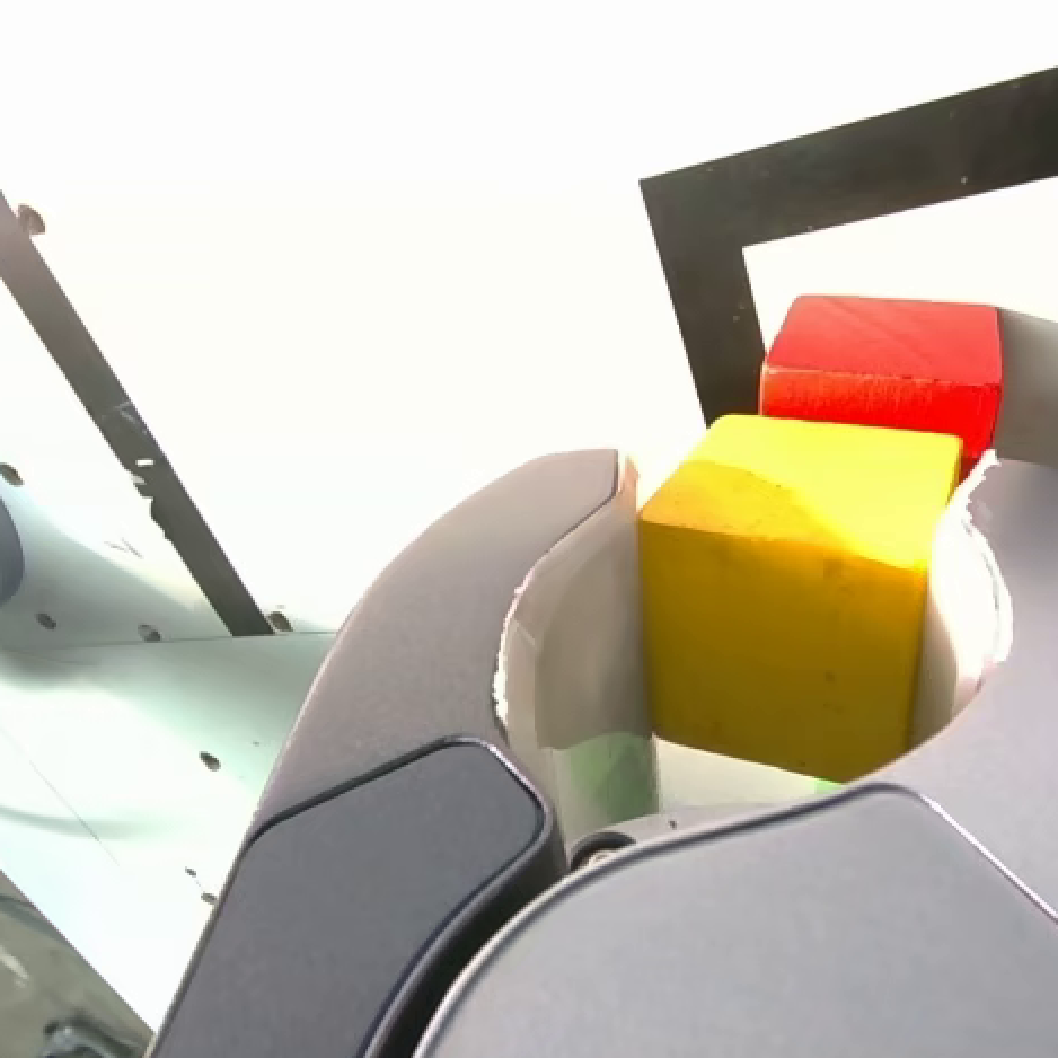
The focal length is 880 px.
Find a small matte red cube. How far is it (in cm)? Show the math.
Location: (917, 366)
Opposite edges: (777, 337), (1001, 390)
Apparent size = sqrt((1001 - 777)^2 + (390 - 337)^2) = 230 px
Actual size: about 4.1 cm
Distance = focal length * actual size / apparent size = 880 * 4.1 / 230 = 15.7 cm
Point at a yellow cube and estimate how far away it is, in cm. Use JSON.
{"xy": [774, 632], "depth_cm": 11.3}
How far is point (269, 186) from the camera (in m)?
0.208
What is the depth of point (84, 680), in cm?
35.3
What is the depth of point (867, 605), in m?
0.107
